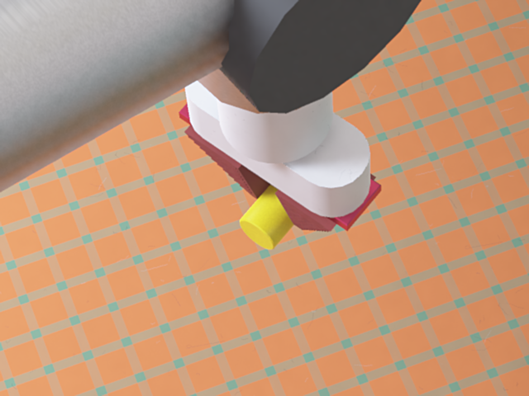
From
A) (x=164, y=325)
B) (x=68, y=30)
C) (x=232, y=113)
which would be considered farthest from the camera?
(x=164, y=325)

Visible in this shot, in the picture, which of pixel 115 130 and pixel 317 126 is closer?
pixel 317 126

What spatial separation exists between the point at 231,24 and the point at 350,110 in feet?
1.488

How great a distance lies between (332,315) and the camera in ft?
3.612

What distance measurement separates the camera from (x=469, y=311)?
3.612 feet

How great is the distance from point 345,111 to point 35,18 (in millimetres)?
502

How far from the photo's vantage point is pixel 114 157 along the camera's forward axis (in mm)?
1144

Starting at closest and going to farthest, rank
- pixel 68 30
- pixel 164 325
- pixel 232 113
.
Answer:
pixel 68 30
pixel 232 113
pixel 164 325

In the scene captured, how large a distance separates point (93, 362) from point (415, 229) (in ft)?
0.604

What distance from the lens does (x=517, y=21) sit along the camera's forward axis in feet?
3.872

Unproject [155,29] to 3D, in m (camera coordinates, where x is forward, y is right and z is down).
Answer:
(0.687, -0.035, -0.055)

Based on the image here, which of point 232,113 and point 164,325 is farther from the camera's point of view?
point 164,325

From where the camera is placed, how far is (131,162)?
114.3 cm

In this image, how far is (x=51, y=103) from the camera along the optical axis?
2.193 ft

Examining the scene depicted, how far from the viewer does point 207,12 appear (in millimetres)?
698

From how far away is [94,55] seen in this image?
0.675 metres

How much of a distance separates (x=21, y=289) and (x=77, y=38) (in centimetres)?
45.4

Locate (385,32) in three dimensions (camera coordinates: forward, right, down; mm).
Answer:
(758, 43, -59)

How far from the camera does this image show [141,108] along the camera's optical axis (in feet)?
2.318

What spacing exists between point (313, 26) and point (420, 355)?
407 millimetres

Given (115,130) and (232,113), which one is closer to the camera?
(232,113)

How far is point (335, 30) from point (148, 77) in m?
0.074

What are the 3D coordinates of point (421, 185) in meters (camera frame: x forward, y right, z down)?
(1.135, 0.084, -0.007)
